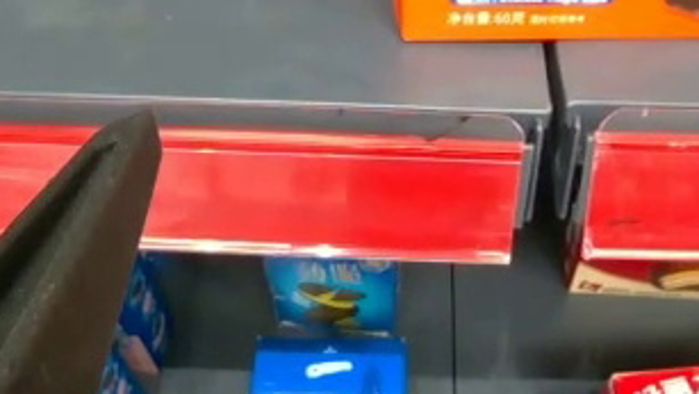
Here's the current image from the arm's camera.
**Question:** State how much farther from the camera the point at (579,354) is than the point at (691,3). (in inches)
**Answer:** 15.3

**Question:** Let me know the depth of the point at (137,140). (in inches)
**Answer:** 4.4

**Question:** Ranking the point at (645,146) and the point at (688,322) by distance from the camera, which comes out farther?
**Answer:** point at (688,322)

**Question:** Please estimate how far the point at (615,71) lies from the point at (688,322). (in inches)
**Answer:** 18.3

